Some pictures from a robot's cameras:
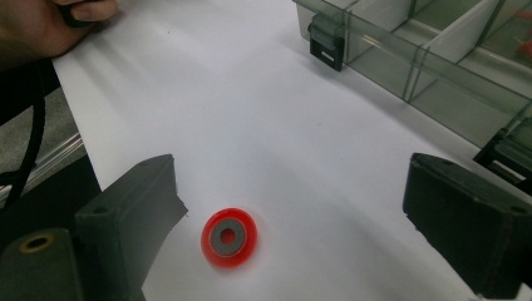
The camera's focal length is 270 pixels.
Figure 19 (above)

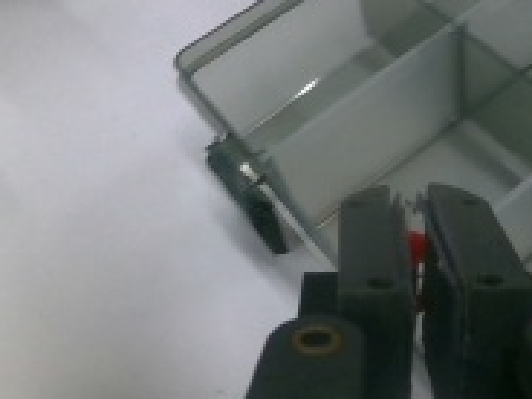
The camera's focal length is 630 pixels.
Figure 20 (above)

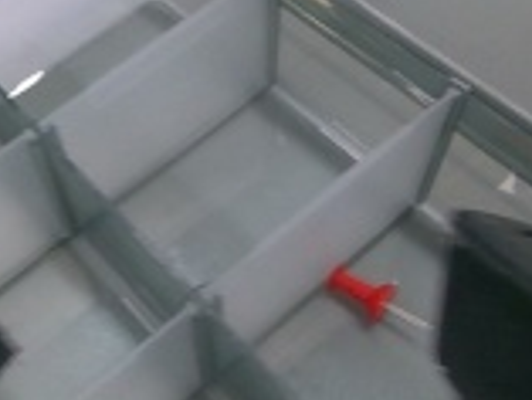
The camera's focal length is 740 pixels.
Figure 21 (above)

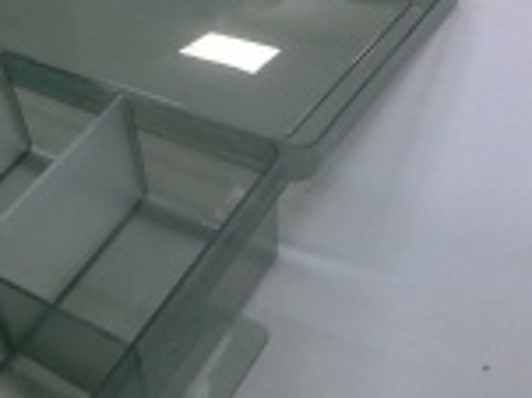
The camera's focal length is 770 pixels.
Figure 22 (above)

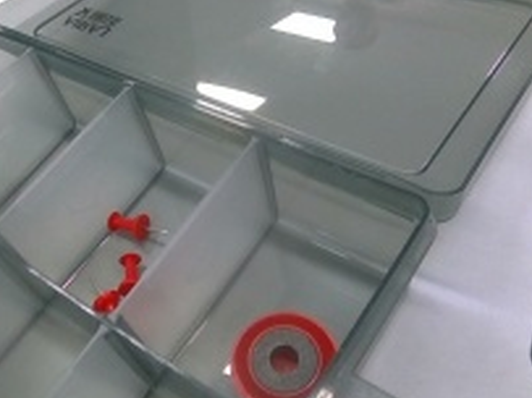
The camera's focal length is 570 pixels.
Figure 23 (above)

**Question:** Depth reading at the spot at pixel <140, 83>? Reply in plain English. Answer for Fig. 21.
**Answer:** I'd estimate 15.2 centimetres.

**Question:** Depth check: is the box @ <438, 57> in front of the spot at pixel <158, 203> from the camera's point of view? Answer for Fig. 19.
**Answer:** no

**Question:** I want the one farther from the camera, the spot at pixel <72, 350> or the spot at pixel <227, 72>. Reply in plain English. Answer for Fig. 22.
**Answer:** The spot at pixel <227, 72>, it's more distant.

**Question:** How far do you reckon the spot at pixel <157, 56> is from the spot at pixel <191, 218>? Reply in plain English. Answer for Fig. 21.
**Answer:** The distance is about 4.2 centimetres.

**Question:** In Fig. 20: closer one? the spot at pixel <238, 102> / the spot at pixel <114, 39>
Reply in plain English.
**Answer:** That's the spot at pixel <238, 102>.

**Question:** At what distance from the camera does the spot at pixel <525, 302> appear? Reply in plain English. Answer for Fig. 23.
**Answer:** Estimated at 16.3 centimetres.

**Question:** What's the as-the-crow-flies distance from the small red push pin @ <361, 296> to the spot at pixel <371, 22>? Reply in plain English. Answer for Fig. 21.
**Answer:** approx 5.6 centimetres

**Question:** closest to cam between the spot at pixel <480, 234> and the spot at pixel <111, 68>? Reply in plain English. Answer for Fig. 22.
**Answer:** The spot at pixel <480, 234> sits closer.

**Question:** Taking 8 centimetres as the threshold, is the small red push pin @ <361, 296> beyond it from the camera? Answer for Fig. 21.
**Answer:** yes

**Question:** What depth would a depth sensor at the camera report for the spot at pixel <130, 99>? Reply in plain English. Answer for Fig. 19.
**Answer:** Maybe 21.9 centimetres.

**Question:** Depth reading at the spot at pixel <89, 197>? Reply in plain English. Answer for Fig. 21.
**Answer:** Looks like 13.9 centimetres.

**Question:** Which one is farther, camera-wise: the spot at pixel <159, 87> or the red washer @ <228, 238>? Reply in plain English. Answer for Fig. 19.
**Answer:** The more distant is the spot at pixel <159, 87>.

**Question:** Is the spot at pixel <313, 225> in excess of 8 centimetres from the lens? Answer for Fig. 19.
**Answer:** yes

